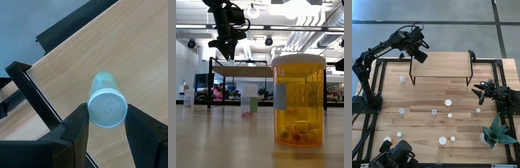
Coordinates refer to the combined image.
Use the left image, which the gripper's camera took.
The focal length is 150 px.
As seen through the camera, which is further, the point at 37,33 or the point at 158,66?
the point at 37,33

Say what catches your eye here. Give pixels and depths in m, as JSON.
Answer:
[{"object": "pale bottle", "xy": [105, 103], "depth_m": 0.096}]

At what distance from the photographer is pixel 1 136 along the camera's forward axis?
1.043 ft

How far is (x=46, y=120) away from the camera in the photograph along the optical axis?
0.130 meters

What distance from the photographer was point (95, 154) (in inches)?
6.23

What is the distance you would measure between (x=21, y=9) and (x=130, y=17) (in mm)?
1215

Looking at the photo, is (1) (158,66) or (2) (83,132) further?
(1) (158,66)

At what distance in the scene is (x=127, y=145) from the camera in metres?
0.156

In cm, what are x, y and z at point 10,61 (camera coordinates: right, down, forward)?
(-54.6, -17.1, 116.0)

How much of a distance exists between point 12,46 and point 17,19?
8.00 inches

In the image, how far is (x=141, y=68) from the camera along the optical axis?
156 millimetres

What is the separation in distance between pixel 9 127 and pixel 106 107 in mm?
284

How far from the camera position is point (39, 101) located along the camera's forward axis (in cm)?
13.0

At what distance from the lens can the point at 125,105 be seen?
9.4cm

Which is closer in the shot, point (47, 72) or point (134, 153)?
point (134, 153)

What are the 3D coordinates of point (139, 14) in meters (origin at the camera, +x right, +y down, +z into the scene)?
(0.059, -0.074, 0.156)

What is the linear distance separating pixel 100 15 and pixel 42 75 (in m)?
0.089

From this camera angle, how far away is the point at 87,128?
0.302 ft
